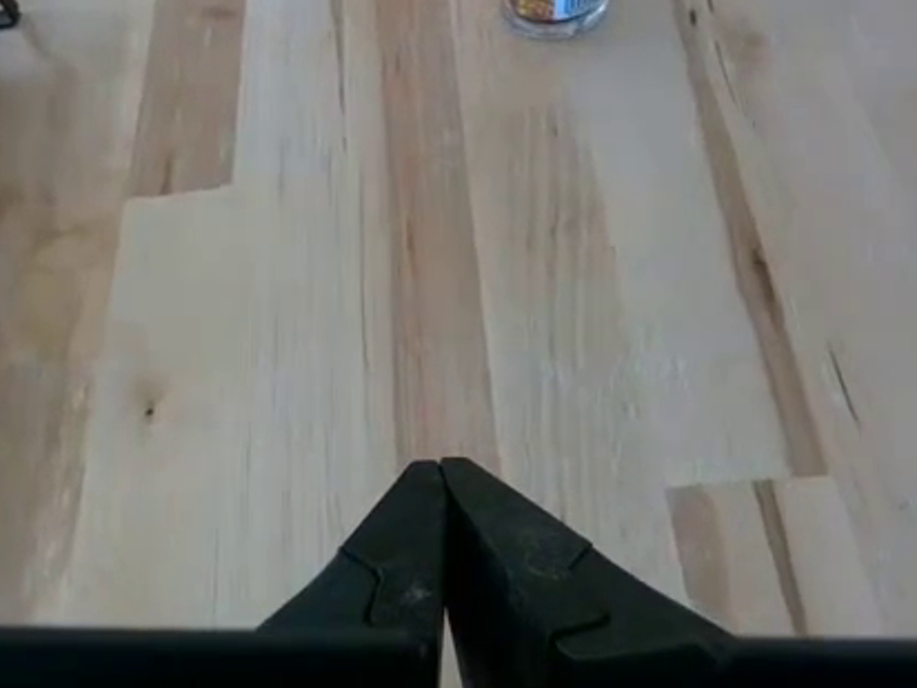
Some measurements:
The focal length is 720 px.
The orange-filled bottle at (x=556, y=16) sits 8.7 inches from the gripper's fingertips.
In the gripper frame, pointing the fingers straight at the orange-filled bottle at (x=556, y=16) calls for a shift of 2.3 inches to the right and 3.4 inches up.
